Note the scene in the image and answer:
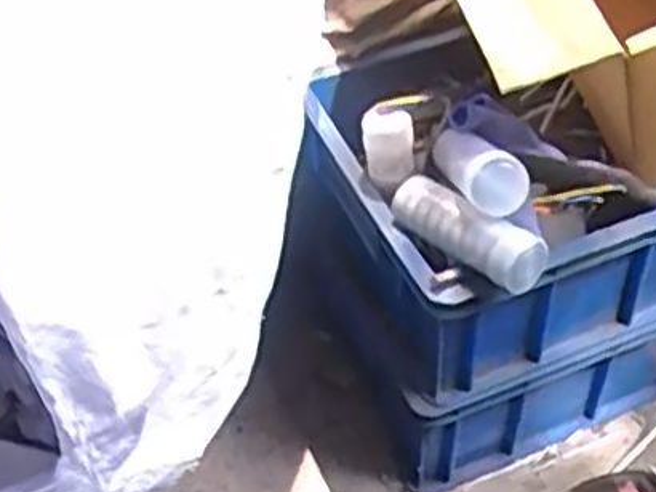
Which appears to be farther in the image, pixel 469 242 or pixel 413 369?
pixel 413 369

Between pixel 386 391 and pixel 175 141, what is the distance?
29.3 centimetres

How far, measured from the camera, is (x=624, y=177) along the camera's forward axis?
0.772m

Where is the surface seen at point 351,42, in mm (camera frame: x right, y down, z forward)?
(22, -188, 941)

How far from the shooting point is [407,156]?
0.804 meters

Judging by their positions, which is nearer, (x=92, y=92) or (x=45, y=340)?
(x=45, y=340)

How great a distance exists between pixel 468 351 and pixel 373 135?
18.7 cm

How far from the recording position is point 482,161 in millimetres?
718

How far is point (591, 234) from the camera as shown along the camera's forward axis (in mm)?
770

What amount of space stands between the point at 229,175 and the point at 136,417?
41.5 cm

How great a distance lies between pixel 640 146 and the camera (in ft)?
2.625

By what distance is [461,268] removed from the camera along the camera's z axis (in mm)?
740

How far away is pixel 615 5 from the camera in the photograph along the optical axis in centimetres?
107.5

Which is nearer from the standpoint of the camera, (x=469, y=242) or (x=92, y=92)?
(x=469, y=242)

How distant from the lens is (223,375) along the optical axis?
0.689m

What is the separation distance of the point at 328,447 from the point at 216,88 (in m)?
0.356

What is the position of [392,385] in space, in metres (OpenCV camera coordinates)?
(0.059, 0.128, 0.917)

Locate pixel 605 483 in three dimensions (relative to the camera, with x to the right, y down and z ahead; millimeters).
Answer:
(254, 217, 899)

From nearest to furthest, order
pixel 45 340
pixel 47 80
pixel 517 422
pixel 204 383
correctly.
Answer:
1. pixel 45 340
2. pixel 204 383
3. pixel 47 80
4. pixel 517 422

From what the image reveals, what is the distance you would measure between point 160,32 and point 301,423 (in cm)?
40.0

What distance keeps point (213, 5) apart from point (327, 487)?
1.493ft

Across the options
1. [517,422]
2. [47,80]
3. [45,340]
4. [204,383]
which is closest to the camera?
[45,340]

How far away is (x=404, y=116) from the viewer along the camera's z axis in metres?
0.798
